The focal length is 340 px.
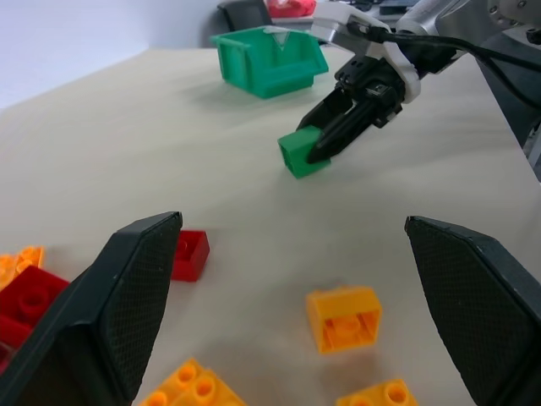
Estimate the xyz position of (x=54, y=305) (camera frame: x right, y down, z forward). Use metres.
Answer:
(-0.039, 0.018, 0.059)

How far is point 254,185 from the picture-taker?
0.997ft

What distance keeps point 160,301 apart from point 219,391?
7.9cm

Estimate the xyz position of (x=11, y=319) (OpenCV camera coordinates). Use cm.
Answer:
(-12.6, 5.6, 16.0)

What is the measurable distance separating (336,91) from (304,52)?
231 millimetres

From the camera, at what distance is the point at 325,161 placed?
0.31 meters

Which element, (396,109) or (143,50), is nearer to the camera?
(396,109)

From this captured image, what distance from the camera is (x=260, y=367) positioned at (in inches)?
6.72

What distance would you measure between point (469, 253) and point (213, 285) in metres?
0.17

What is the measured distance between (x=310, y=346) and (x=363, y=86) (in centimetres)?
21.1

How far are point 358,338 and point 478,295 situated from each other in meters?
0.11

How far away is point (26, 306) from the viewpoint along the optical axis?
0.549ft

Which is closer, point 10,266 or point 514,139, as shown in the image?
point 10,266

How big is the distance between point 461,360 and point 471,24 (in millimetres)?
286

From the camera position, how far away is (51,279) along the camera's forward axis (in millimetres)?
179

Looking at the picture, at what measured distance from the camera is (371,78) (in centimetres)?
27.7

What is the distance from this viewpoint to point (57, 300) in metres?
0.06

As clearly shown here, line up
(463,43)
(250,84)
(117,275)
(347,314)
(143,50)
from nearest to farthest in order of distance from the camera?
(117,275), (347,314), (463,43), (250,84), (143,50)

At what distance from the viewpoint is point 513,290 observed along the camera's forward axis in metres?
0.06

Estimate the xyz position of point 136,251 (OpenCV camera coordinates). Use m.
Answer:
(-0.028, 0.010, 0.070)

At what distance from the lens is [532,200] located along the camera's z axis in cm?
26.5

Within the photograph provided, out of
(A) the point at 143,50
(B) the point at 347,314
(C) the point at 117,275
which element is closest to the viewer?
(C) the point at 117,275

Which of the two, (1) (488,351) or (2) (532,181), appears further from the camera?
(2) (532,181)
